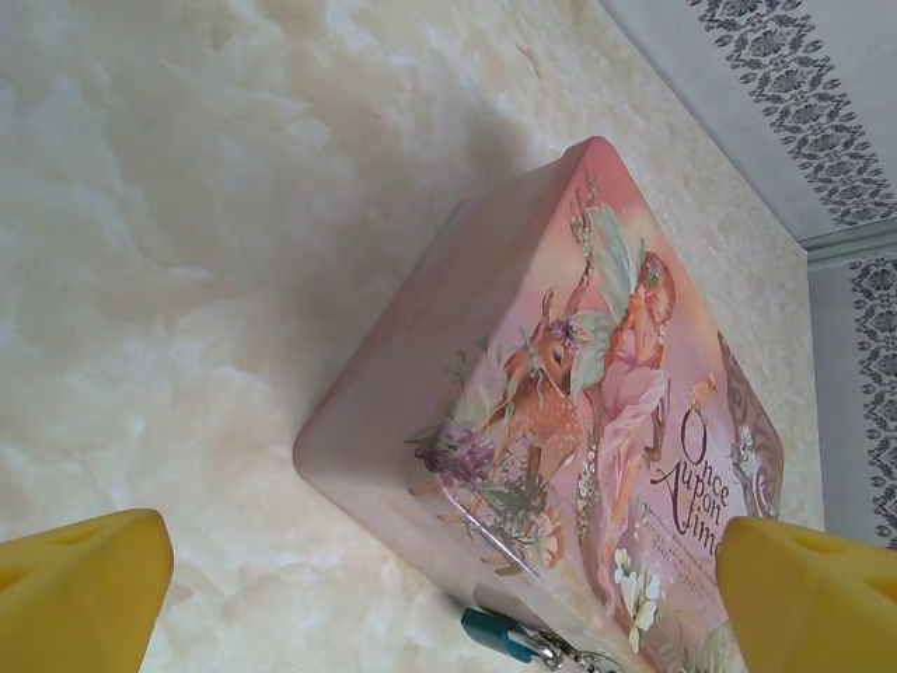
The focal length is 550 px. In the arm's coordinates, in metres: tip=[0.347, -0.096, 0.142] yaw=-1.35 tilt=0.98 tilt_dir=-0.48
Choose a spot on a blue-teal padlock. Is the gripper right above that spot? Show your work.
Blue-teal padlock: at (494, 631)
Going straight down, the gripper lands at: (177, 505)
Error right in the image ≈ 0.125 m
Error up in the image ≈ -0.054 m
Image right, in the arm's axes = (cos(yaw), sin(yaw)) = (cos(-1.35), sin(-1.35)) = (0.219, -0.976)
Image up, in the arm's axes = (-sin(yaw), cos(yaw)) = (0.976, 0.219)
Move = error right * image right + error up * image up = 0.125 * (0.219, -0.976) + (-0.054) * (0.976, 0.219) = (-0.025, -0.134) m
Goal = tip + move = (0.347, -0.096) + (-0.025, -0.134) = (0.322, -0.230) m
Distance to move = sqrt((-0.025)^2 + (-0.134)^2) = 0.136 m
Lined up (within 0.02 m)? 0.136 >= 0.02, so no
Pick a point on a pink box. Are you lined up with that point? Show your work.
Pink box: at (561, 407)
Going straight down, the gripper lands at: (177, 505)
Error right in the image ≈ 0.094 m
Error up in the image ≈ 0.034 m
Image right, in the arm's axes = (cos(yaw), sin(yaw)) = (cos(-1.35), sin(-1.35)) = (0.219, -0.976)
Image up, in the arm's axes = (-sin(yaw), cos(yaw)) = (0.976, 0.219)
Move = error right * image right + error up * image up = 0.094 * (0.219, -0.976) + 0.034 * (0.976, 0.219) = (0.054, -0.084) m
Goal = tip + move = (0.347, -0.096) + (0.054, -0.084) = (0.401, -0.180) m
Distance to move = sqrt(0.054^2 + (-0.084)^2) = 0.100 m
Lined up (within 0.02 m)? 0.100 >= 0.02, so no
